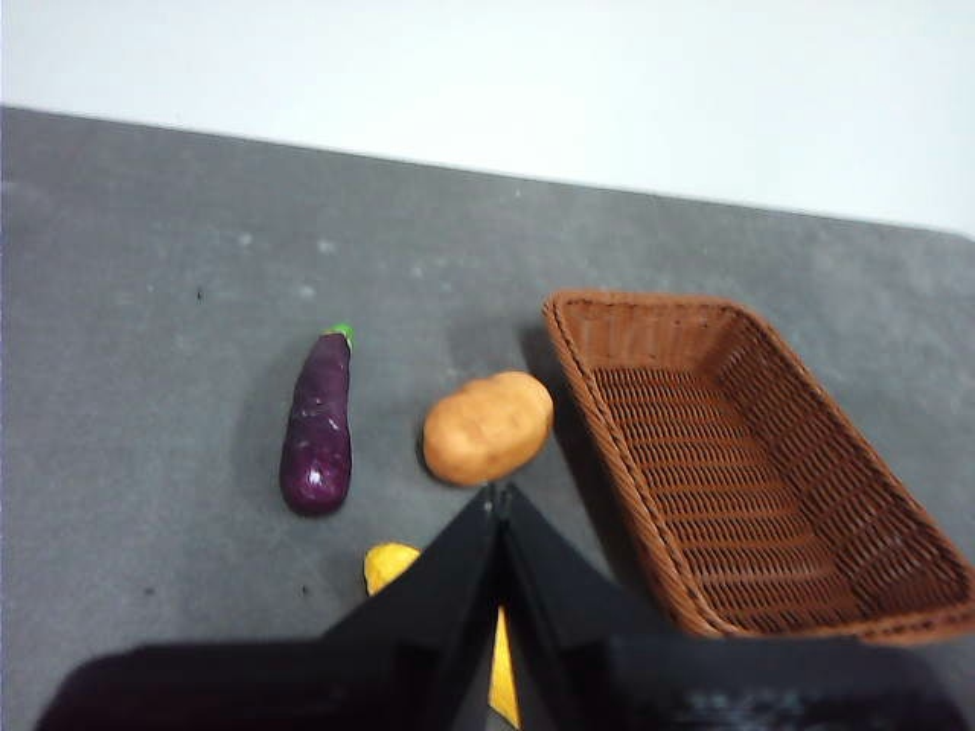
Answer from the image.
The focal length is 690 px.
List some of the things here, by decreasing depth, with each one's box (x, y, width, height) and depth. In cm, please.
- brown wicker basket: [544, 291, 431, 353]; 47.9 cm
- orange potato: [424, 372, 129, 114]; 40.8 cm
- purple eggplant: [279, 324, 73, 191]; 37.9 cm

